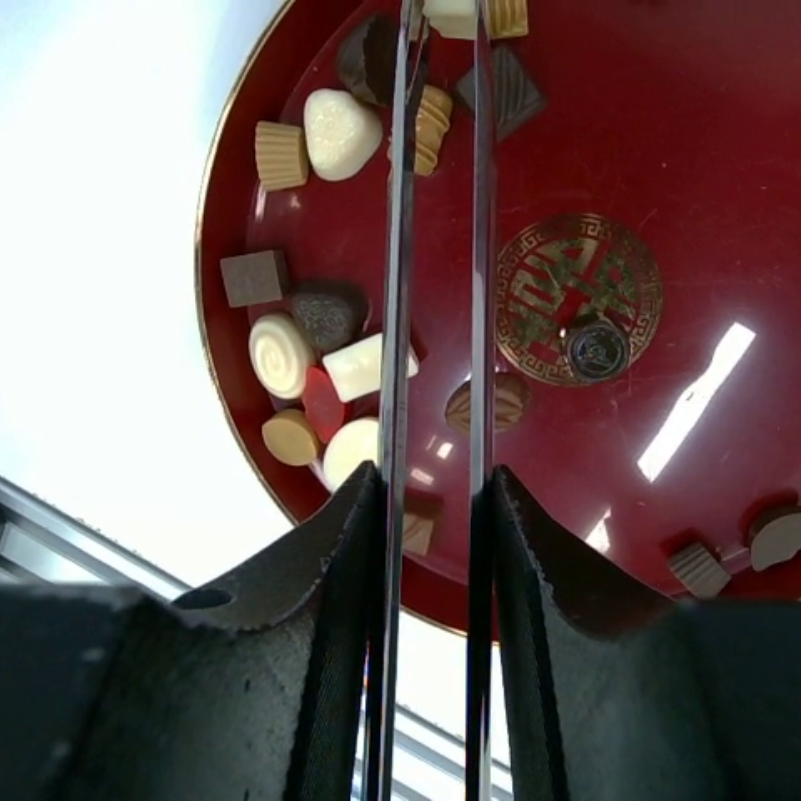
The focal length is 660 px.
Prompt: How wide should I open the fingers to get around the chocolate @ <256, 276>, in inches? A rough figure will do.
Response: about 1 in

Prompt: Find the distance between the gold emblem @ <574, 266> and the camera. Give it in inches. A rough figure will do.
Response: about 10 in

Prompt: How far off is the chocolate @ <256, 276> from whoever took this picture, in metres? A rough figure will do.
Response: about 0.26 m

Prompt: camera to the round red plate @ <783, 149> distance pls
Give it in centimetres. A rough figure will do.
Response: about 24 cm

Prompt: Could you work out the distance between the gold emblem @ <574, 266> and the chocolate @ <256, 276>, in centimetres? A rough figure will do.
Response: about 13 cm

